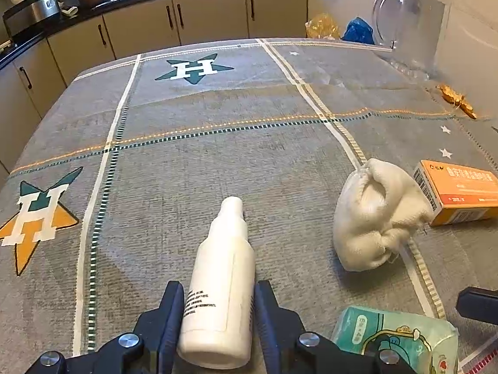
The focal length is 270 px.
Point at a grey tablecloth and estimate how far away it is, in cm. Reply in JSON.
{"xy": [221, 147], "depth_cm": 21.5}
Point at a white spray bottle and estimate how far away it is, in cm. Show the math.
Pixel: (221, 278)
Edge pixels: (190, 279), (254, 286)
Apparent size = sqrt((254 - 190)**2 + (286 - 279)**2) = 64 px
Physical size ~ 2.8 cm
Depth = focal length * physical size / apparent size = 270 * 2.8 / 64 = 11.8 cm
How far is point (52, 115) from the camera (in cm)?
29.7
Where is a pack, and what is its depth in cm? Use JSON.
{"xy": [396, 339], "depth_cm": 9.5}
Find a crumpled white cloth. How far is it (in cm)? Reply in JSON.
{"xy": [374, 217], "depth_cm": 10.5}
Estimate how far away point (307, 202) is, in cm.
17.3
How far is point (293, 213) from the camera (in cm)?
16.9
